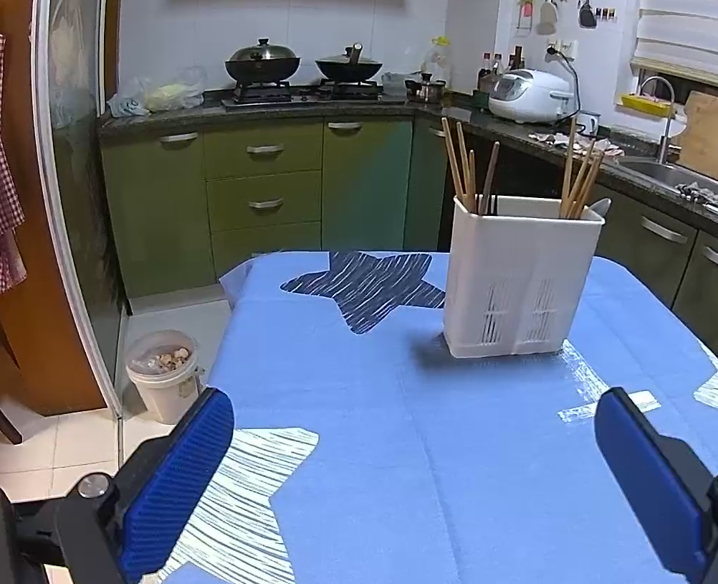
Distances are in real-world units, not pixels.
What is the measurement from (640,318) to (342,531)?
47.4 cm

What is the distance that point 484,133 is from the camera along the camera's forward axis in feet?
4.448

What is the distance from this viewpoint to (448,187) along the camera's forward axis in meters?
1.643

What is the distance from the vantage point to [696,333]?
0.775 metres

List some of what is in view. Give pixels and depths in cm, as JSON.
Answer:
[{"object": "small bin", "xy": [164, 374], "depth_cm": 120.3}, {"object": "holder", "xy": [519, 288], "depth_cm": 40.5}, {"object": "blue tablecloth", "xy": [418, 482], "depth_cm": 31.5}]

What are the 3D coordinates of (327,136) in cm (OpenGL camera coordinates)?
(-13.3, 61.1, -167.5)

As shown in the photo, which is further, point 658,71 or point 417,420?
point 658,71

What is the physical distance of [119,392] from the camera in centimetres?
132.8

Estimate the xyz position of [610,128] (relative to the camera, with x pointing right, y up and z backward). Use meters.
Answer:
(0.959, 0.631, -1.420)

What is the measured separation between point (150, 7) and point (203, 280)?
51.37 inches

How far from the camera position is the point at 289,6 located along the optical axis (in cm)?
180.4

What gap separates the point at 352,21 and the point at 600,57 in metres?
1.232

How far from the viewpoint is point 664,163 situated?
114.5 cm

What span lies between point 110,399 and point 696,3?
241.4cm

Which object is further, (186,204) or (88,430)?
(186,204)

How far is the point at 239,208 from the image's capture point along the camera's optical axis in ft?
5.550

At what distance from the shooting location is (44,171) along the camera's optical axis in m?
0.838

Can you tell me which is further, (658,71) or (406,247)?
(406,247)
